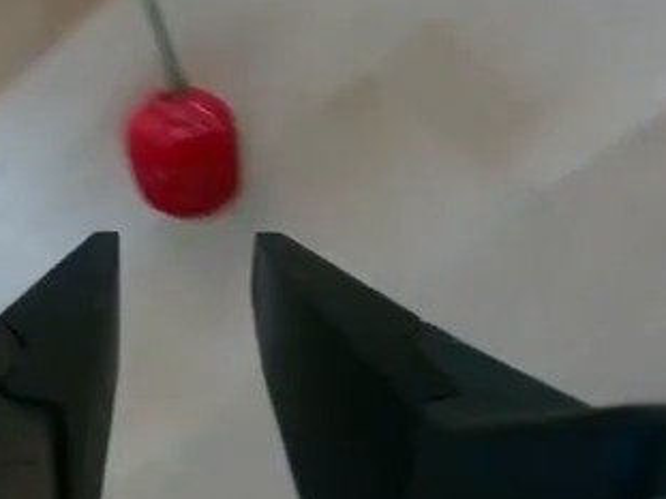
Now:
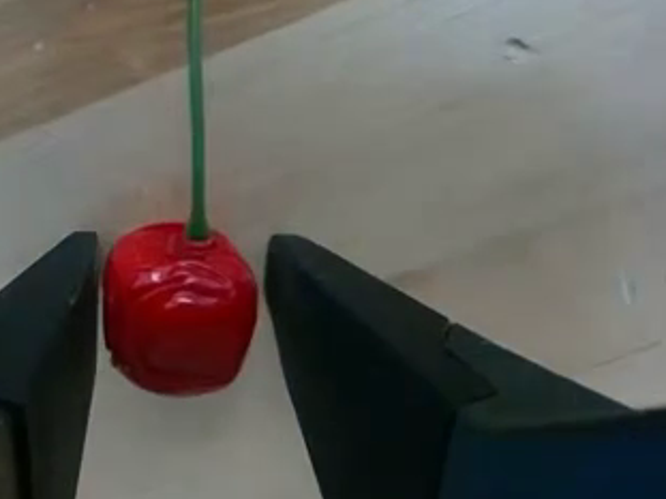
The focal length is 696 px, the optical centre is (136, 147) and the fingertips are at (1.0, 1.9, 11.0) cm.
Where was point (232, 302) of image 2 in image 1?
[216, 128]
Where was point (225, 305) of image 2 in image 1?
[211, 131]
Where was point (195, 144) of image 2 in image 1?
[160, 29]
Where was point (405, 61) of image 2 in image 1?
out of view
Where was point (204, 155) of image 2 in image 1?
[169, 36]
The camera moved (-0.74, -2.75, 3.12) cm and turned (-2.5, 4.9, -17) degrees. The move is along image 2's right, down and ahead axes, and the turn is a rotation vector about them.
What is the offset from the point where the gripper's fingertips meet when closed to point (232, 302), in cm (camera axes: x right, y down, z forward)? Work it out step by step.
Match in image 1: (216, 128)
Lens distortion: small
With the camera's turn undone = (216, 128) rotated by (2.5, -4.9, 17) degrees = (164, 114)
Parallax in y = 114 - 302 = -188 px
Pixels from centre = 114 - 147 = -33 px
Depth = (focal length * move down - pixels from centre * move ahead) / parallax = (696 * (-2.75) - (-33) * 3.12) / (-188) = (-1914 - (-102.96)) / (-188) = -1811.04 / (-188) = 9.6 cm
Right of the camera = (x - centre x) * depth / focal length = (232 - 136) * 9.6 / 696 = 1.3 cm
Down from the camera = (y - centre y) * depth / focal length = (302 - 147) * 9.6 / 696 = 2.1 cm
From the fingertips = (right, down, depth) - fingertips = (1.3, 2.1, 9.6) - (1.0, 1.9, 11.0) = (0.3, 0.2, -1.4) cm
Between the fingers? yes
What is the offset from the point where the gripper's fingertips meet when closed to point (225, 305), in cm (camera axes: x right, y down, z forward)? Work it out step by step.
Match in image 1: (211, 131)
Lens distortion: small
With the camera's turn undone = (211, 131) rotated by (2.5, -4.9, 17) degrees = (158, 115)
Parallax in y = 115 - 305 = -190 px
Pixels from centre = 115 - 147 = -32 px
Depth = (focal length * move down - pixels from centre * move ahead) / parallax = (696 * (-2.75) - (-32) * 3.12) / (-190) = (-1914 - (-99.84)) / (-190) = -1814.16 / (-190) = 9.5 cm
Right of the camera = (x - centre x) * depth / focal length = (225 - 136) * 9.5 / 696 = 1.2 cm
Down from the camera = (y - centre y) * depth / focal length = (305 - 147) * 9.5 / 696 = 2.2 cm
From the fingertips = (right, down, depth) - fingertips = (1.2, 2.2, 9.5) - (1.0, 1.9, 11.0) = (0.2, 0.3, -1.5) cm
Between the fingers? yes
